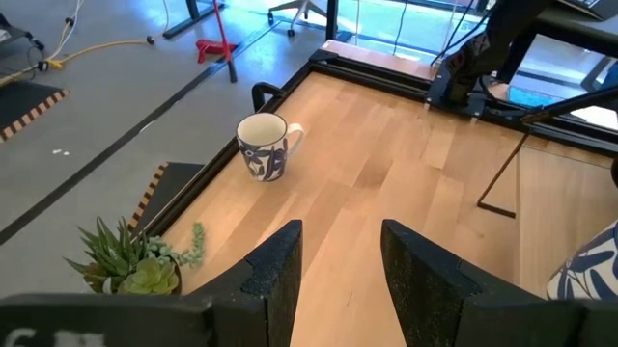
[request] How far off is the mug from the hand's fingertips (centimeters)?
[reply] About 45.0 centimeters
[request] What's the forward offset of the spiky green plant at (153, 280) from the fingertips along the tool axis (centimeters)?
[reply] About 22.7 centimeters
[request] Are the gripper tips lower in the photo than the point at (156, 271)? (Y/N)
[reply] N
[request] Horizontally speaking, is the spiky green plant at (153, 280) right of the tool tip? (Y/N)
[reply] N
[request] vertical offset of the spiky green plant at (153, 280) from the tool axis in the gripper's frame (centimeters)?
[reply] 20.2 centimeters down
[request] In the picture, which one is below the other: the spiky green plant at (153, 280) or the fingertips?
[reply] The spiky green plant at (153, 280)
